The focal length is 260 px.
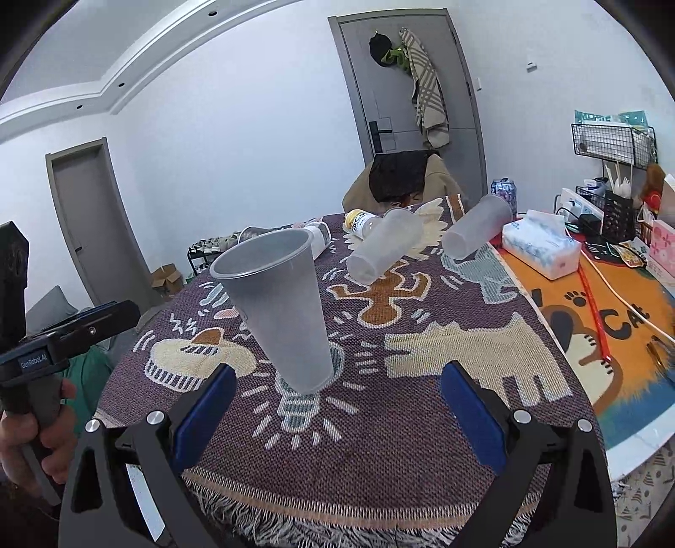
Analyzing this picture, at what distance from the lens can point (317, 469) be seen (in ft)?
0.574

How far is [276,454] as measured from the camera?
193mm

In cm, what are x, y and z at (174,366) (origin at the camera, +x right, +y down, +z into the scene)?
(-24.6, 11.7, 32.5)

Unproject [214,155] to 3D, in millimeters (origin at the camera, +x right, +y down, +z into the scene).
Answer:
(-1010, -1102, 1763)

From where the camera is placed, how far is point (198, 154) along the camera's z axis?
1759mm

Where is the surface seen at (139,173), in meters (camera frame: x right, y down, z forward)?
(-2.013, -1.170, 1.869)

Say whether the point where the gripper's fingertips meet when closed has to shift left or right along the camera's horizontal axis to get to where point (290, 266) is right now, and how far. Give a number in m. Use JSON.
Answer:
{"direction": "left", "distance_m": 0.033}

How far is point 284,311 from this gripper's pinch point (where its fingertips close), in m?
0.077

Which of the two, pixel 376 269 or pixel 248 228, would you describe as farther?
pixel 248 228

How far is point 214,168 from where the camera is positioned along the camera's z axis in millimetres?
1824

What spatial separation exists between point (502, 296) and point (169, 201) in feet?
8.708

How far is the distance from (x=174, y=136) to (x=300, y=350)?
247.2 centimetres

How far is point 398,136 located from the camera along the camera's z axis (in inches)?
60.96

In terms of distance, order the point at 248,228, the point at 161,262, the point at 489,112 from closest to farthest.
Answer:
the point at 248,228
the point at 489,112
the point at 161,262

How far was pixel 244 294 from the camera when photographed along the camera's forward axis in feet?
0.577

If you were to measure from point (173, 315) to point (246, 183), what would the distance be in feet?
5.706

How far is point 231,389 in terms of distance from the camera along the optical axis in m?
0.101

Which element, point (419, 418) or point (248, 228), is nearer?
point (419, 418)

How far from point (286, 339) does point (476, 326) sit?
8.50 inches

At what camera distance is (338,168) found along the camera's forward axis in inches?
68.61

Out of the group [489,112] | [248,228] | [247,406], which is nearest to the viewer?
[247,406]

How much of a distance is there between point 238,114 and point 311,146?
0.668m

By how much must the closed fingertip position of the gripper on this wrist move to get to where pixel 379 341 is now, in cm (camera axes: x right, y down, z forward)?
(4.8, 2.5, 16.7)

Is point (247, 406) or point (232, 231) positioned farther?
point (232, 231)

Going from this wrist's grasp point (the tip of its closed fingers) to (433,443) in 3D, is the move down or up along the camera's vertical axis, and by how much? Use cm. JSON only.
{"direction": "down", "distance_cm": 9.0}

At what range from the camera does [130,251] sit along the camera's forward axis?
2.100m

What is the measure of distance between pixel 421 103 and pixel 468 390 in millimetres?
1805
